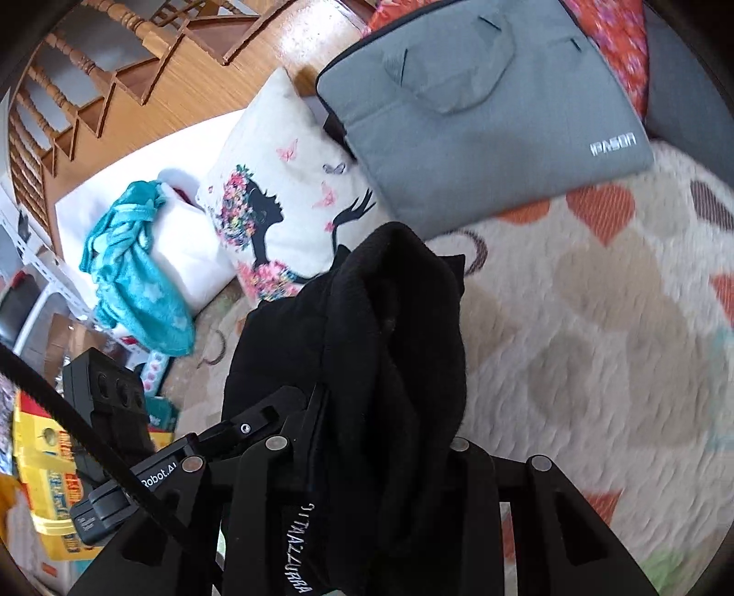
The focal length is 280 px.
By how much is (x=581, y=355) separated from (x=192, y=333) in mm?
782

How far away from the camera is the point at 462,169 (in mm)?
291

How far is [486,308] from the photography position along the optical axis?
10.07 inches

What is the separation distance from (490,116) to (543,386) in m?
0.292

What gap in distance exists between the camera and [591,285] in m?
0.189

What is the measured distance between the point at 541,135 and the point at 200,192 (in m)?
0.650

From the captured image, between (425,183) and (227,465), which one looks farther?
(425,183)

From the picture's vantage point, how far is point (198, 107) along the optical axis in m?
0.441

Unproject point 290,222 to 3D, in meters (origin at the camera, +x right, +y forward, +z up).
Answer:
(-0.111, 0.407, 0.143)

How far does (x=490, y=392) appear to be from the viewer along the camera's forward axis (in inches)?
8.24

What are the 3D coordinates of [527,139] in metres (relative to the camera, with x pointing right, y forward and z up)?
(0.189, 0.235, 0.202)

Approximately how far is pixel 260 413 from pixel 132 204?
0.688 meters

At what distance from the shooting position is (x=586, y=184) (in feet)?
0.733

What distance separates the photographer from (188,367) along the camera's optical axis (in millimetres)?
591

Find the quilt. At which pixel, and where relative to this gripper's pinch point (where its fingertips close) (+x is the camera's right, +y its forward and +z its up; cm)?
[597, 321], offset (19.2, 4.4, 3.1)

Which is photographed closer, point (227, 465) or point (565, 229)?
point (227, 465)

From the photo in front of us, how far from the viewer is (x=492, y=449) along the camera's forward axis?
18.1cm

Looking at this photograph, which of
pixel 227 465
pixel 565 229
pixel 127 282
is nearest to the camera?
pixel 227 465
